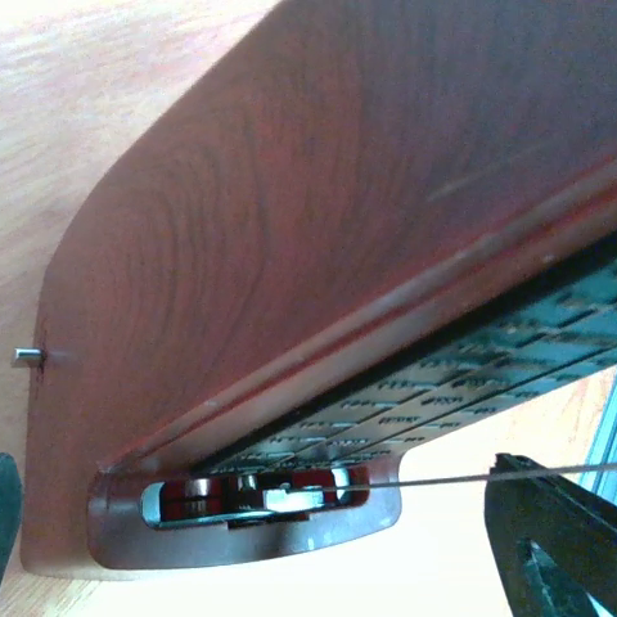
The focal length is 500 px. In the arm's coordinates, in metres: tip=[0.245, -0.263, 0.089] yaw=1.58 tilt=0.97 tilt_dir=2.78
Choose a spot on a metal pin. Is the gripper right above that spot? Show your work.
Metal pin: pixel (26, 359)
Going straight down, the gripper lands at: (251, 483)
Error right in the picture ~ -0.042 m
Error up in the picture ~ 0.034 m
Picture right, in the arm's axes = (cos(yaw), sin(yaw)) = (cos(1.58), sin(1.58)) = (-0.009, 1.000)
Picture up, in the arm's axes = (-sin(yaw), cos(yaw)) = (-1.000, -0.009)
Move = error right * picture right + error up * picture up = -0.042 * (-0.009, 1.000) + 0.034 * (-1.000, -0.009) = (-0.034, -0.042) m
Target = tip + move = (0.245, -0.263) + (-0.034, -0.042) = (0.211, -0.305) m
Distance to move = sqrt((-0.034)**2 + (-0.042)**2) = 0.054 m
Lined up (within 0.02 m)? 0.054 >= 0.02, so no
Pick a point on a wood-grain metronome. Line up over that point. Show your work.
Wood-grain metronome: pixel (386, 232)
Going straight down, the gripper lands at: (251, 483)
Error right in the picture ~ -0.016 m, ignoring height (the point only appears right of the landing spot because of the viewpoint)
Error up in the picture ~ 0.018 m
Picture right, in the arm's axes = (cos(yaw), sin(yaw)) = (cos(1.58), sin(1.58)) = (-0.009, 1.000)
Picture up, in the arm's axes = (-sin(yaw), cos(yaw)) = (-1.000, -0.009)
Move = error right * picture right + error up * picture up = -0.016 * (-0.009, 1.000) + 0.018 * (-1.000, -0.009) = (-0.018, -0.016) m
Target = tip + move = (0.245, -0.263) + (-0.018, -0.016) = (0.227, -0.279) m
Distance to move = sqrt((-0.018)**2 + (-0.016)**2) = 0.024 m
Lined up before the move (within 0.02 m)? 0.024 >= 0.02, so no
